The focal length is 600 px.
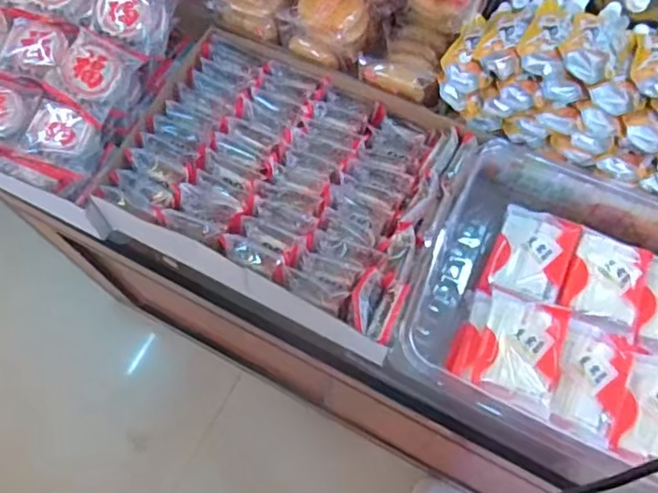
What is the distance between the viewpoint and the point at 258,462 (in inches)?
56.60

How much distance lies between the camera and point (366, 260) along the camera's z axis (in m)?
0.643

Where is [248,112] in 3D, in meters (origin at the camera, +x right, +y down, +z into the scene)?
(-0.095, -0.157, 0.694)

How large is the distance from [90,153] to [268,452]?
0.994 metres

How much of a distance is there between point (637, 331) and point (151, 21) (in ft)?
2.030

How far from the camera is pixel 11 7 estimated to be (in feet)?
2.218

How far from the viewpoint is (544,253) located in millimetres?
661

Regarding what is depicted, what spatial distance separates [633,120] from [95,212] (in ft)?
1.875

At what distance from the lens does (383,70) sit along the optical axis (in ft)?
2.235

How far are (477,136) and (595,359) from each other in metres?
0.267

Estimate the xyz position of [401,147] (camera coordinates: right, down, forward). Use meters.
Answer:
(0.082, -0.114, 0.695)

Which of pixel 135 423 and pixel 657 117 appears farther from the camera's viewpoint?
pixel 135 423

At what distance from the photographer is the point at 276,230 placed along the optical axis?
0.644m

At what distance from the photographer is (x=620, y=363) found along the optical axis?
60.2 cm

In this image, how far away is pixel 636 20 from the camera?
2.152 feet

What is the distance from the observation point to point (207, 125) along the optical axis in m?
0.689

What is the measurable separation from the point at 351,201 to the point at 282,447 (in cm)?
96.2

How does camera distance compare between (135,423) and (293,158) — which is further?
(135,423)

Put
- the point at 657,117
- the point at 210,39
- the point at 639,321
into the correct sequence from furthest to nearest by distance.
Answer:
the point at 210,39, the point at 639,321, the point at 657,117

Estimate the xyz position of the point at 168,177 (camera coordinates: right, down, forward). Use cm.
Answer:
(-18.2, -7.8, 66.5)

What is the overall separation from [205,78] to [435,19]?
27.4 centimetres

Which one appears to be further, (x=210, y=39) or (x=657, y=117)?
(x=210, y=39)

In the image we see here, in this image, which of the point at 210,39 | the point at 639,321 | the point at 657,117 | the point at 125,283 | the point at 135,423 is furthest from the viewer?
the point at 135,423
